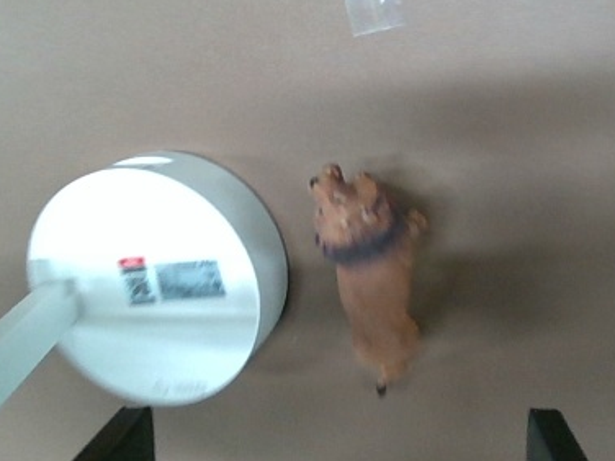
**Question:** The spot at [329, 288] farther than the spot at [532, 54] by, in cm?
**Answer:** 6.6cm.

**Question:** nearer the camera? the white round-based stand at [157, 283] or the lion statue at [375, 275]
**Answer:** The lion statue.

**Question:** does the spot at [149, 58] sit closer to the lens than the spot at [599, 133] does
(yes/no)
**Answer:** No.

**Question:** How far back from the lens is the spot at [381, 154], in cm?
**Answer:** 28.2cm.

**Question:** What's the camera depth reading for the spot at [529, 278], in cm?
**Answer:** 28.1cm.

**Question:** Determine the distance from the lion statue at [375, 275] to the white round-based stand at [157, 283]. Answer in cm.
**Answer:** 11.9cm.

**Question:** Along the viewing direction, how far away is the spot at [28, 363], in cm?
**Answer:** 28.4cm.

